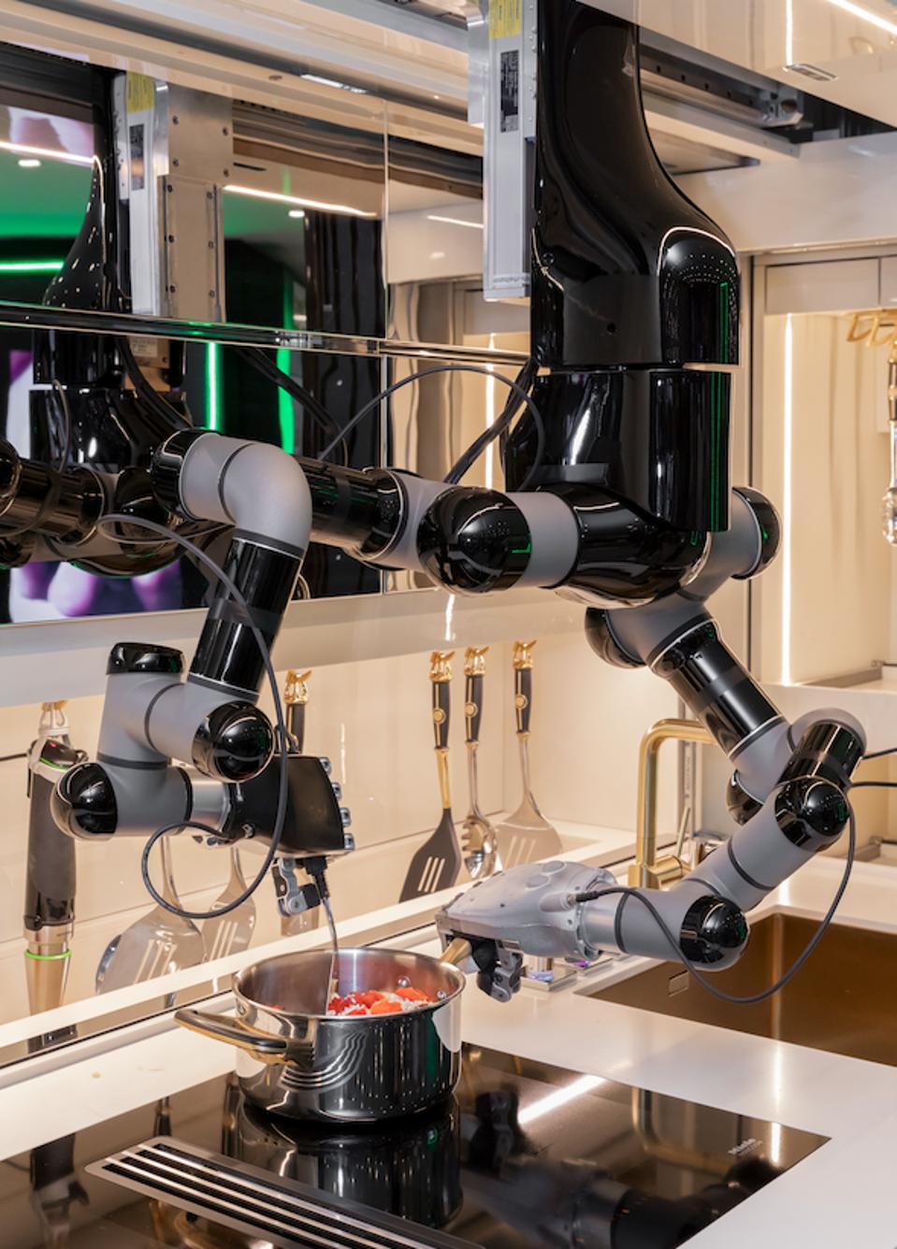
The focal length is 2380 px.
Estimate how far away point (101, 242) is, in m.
2.320
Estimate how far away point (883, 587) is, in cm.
367.3
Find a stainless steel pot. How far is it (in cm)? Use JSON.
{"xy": [339, 1047], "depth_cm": 226.2}
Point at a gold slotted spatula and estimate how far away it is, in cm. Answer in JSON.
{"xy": [443, 839], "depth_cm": 318.7}
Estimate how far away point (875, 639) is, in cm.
365.7
